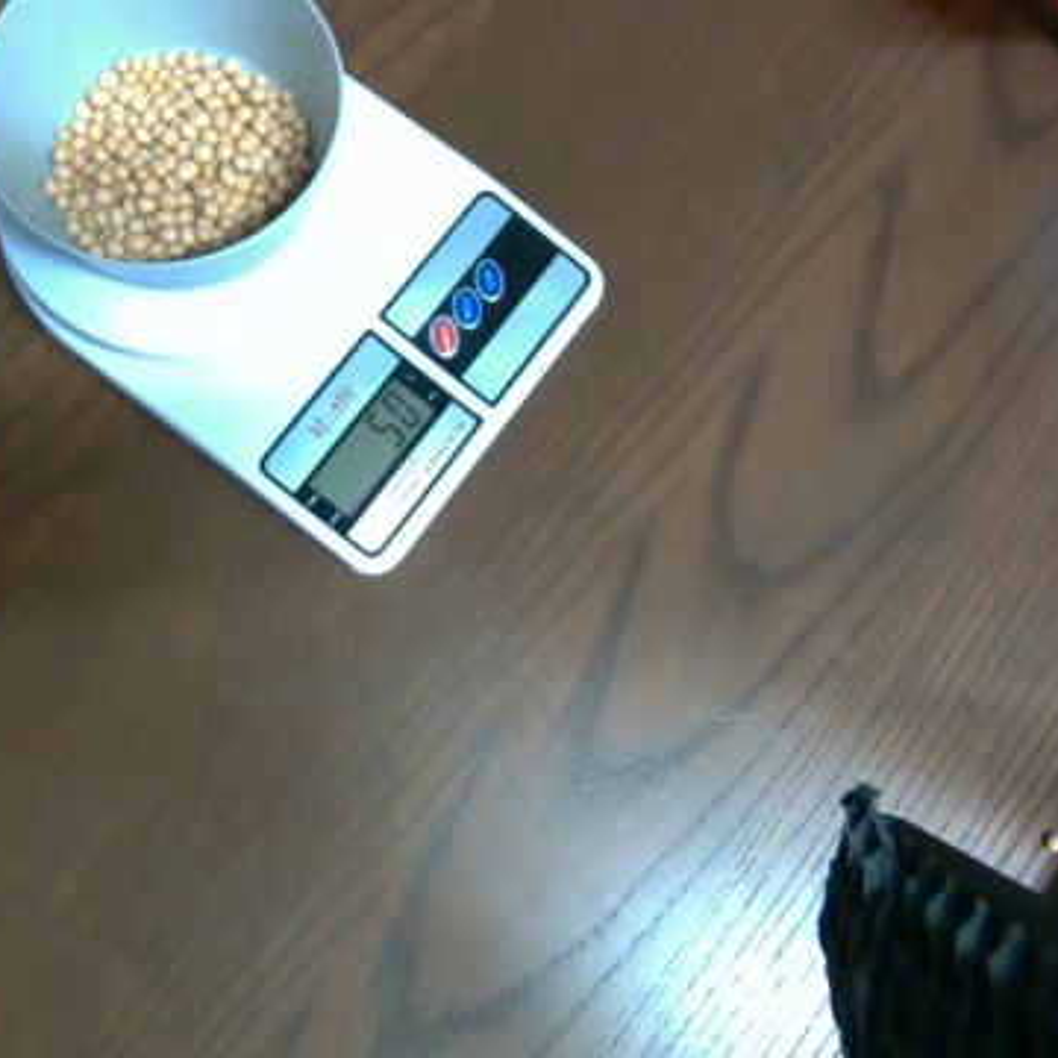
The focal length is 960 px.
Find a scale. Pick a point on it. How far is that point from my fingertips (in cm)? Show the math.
Where the fingertips would meet: pixel (379, 866), depth ≈ 9.5 cm
Scale: pixel (339, 368), depth ≈ 35.6 cm
Ahead = object depth - fingertip depth = 35.6 - 9.5 = 26.1 cm
Right of the fingertips ≈ -1.8 cm
Down from the fingertips ≈ -9.3 cm
Straight-line distance = √(ahead² + right² + down²) = √(26.1² + (-1.8)² + (-9.3)²) = 27.8 cm
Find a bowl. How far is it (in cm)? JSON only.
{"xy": [19, 83], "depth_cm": 31.9}
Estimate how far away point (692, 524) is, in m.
0.37
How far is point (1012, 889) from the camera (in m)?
0.08
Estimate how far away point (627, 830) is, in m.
0.35
